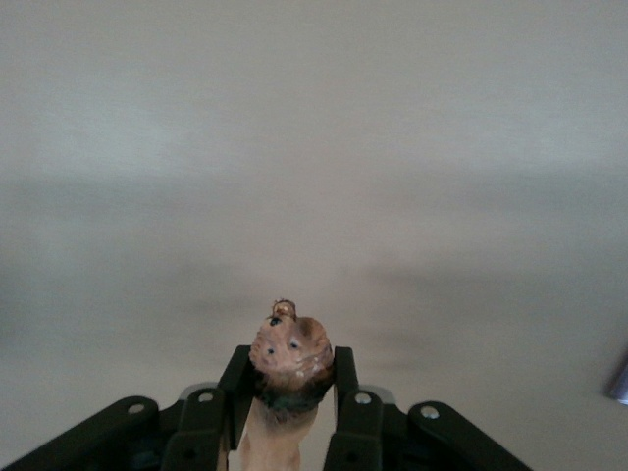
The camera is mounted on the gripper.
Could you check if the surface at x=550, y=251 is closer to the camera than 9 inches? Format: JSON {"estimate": false}
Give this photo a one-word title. Grasped
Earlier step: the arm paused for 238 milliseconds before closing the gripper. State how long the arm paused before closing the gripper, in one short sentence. The arm paused for 238 milliseconds.
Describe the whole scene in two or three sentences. Two black gripper fingers come in from the bottom of the view and close around a small figurine with a brownish, animal-like head, a dark green band below it and a pale tan body. Behind it is a plain, slightly shiny gray surface with soft reflections. Part of a shiny, metallic-looking object shows at the right edge.
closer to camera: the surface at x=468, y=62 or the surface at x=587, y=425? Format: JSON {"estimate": "surface at x=468, y=62"}
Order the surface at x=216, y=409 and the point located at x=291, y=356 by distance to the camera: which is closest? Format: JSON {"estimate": "surface at x=216, y=409"}
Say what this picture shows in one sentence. A black two-fingered gripper holds a small brown and tan animal-like figurine above a plain gray surface.
